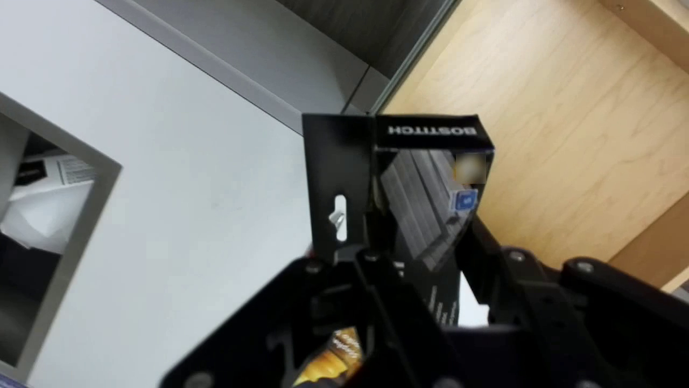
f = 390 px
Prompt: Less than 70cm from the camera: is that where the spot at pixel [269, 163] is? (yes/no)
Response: Yes

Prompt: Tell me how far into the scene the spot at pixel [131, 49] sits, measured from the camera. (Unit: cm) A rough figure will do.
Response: 32

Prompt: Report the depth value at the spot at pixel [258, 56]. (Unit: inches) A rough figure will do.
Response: 18

